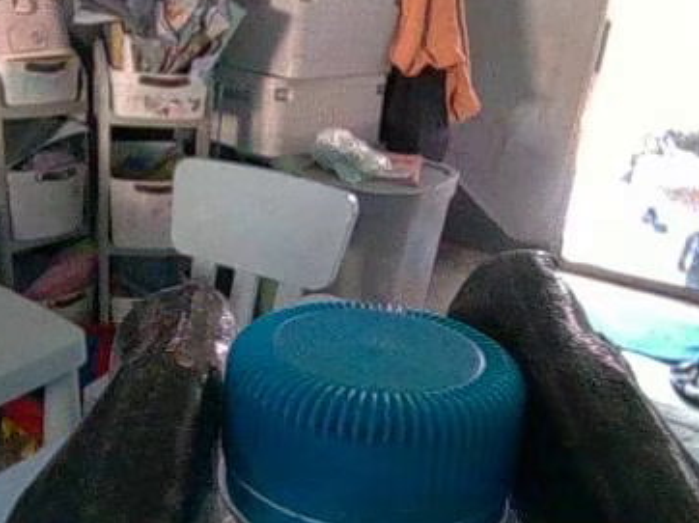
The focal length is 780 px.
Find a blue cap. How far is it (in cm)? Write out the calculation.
Pixel: (371, 417)
Edge pixels: (227, 420), (514, 458)
Span in the image = √((514 - 227)² + (458 - 420)²) = 290 px
True span ≈ 2.7 cm
Distance from the camera = focal length × true span / span in the image = 780 × 2.7 / 290 = 7.3 cm
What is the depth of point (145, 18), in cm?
153.4
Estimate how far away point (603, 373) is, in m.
0.07
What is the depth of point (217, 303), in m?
0.09
